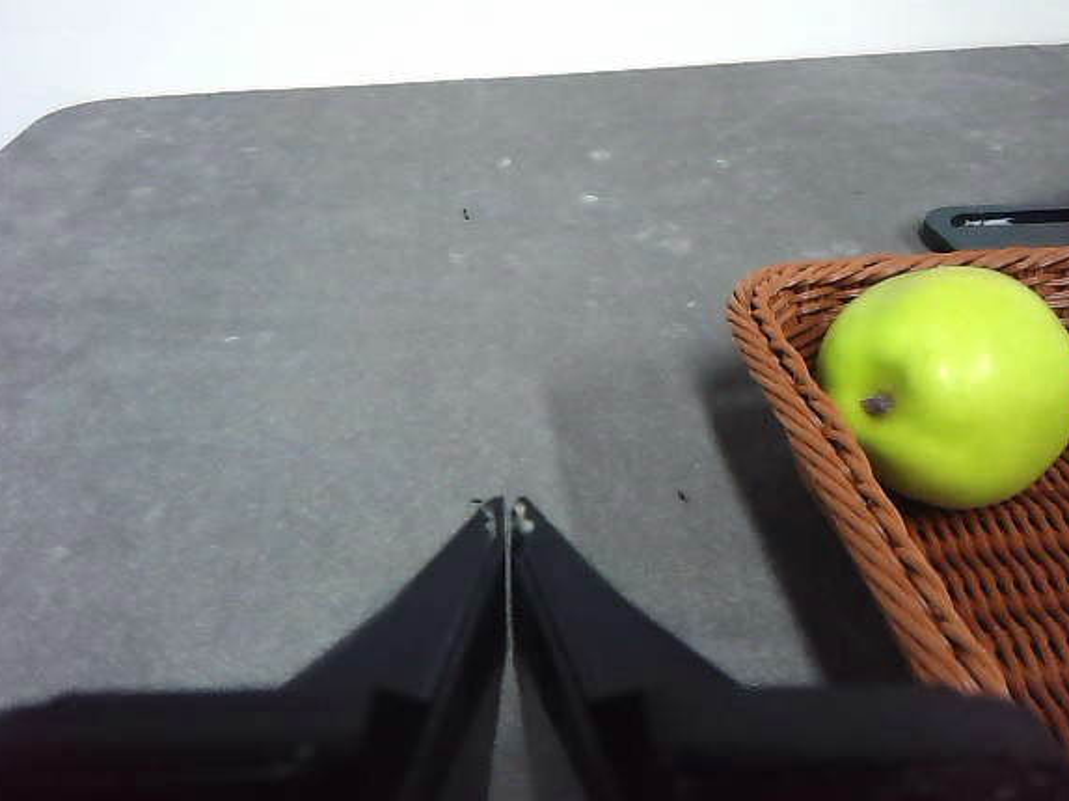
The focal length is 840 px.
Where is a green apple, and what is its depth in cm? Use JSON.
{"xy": [950, 386], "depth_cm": 23.0}
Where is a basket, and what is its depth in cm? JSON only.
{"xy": [829, 446], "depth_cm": 22.2}
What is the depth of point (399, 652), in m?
0.08
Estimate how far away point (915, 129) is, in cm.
57.8
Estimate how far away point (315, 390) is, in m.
0.35
